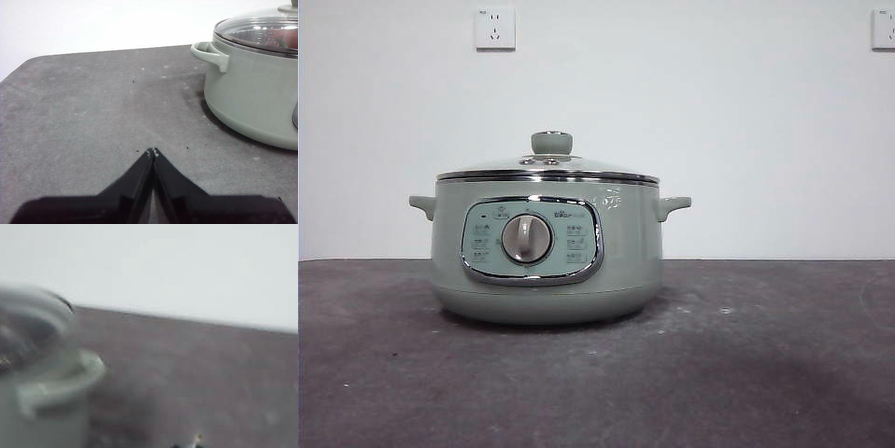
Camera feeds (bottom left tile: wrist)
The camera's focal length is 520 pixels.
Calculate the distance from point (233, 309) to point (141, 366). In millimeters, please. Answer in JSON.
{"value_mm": 217}
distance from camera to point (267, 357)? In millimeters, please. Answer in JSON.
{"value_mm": 696}
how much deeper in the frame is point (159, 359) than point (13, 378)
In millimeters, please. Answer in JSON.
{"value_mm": 344}
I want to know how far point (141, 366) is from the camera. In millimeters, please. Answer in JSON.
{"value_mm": 678}
